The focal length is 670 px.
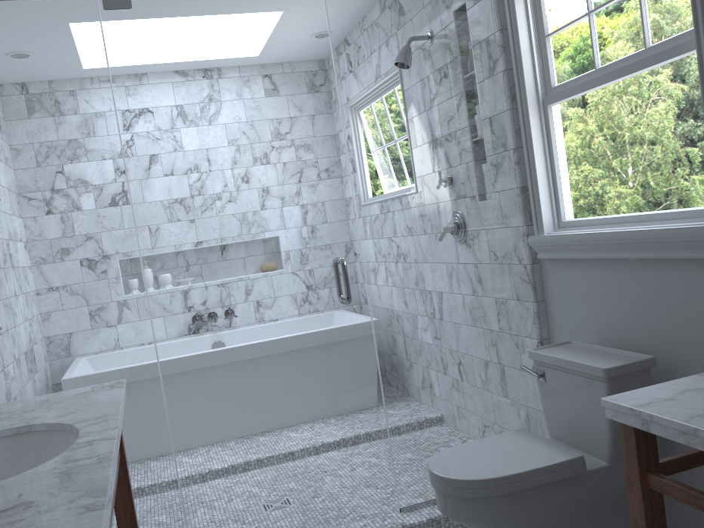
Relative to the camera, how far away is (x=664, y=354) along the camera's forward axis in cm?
223

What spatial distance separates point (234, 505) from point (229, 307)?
221 centimetres

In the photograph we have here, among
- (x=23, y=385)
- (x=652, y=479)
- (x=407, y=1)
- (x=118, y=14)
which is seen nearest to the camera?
(x=652, y=479)

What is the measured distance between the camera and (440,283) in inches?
229

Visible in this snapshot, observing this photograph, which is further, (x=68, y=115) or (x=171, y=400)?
(x=68, y=115)

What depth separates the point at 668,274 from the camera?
7.07ft

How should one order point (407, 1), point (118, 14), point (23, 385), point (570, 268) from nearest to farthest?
point (570, 268) → point (23, 385) → point (118, 14) → point (407, 1)

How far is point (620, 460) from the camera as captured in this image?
2172mm

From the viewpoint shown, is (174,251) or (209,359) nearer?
(209,359)

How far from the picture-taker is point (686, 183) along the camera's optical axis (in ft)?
41.7

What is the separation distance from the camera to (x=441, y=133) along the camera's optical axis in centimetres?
625

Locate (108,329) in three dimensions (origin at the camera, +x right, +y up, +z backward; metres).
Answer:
(-2.27, -0.61, -6.20)

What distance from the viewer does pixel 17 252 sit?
609cm

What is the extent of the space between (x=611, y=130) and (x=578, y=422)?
1252cm

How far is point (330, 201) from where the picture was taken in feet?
23.3

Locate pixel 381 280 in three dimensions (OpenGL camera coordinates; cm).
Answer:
(29, -16, -646)

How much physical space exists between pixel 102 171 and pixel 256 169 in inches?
60.7

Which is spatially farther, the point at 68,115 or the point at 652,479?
the point at 68,115

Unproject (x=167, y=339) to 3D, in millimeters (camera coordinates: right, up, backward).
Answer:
(-1715, -701, -6202)

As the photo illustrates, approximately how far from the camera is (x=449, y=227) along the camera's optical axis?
577 centimetres

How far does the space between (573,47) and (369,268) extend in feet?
32.2

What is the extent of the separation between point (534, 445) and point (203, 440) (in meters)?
3.65

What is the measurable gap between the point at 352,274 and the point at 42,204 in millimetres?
3140
